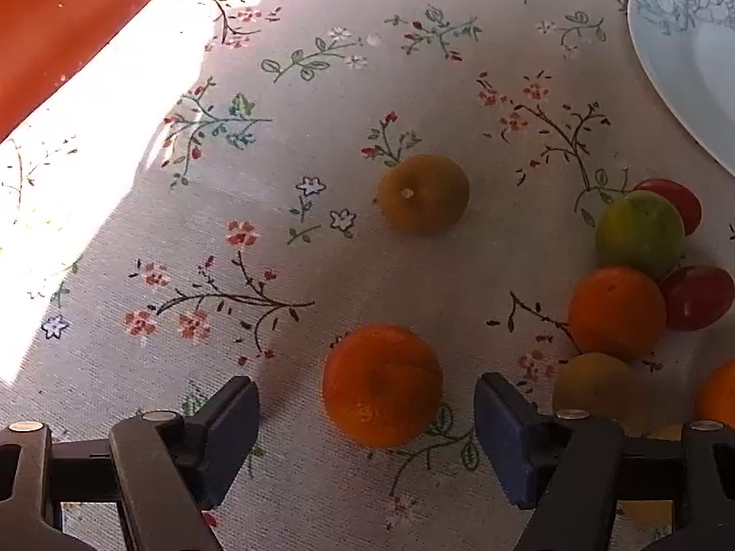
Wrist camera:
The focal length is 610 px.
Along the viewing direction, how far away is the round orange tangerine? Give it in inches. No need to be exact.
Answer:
6 inches
